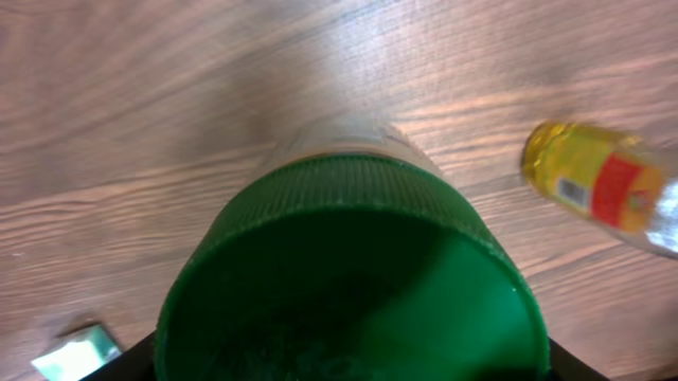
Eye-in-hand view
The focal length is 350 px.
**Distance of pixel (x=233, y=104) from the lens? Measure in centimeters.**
25.6 cm.

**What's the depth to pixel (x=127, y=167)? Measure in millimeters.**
268 mm.

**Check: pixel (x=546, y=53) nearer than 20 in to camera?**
Yes.

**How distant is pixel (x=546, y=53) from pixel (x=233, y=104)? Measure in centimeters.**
23.8 cm.

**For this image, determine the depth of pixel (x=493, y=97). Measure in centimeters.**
26.7 cm.

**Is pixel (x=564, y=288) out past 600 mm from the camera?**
No.

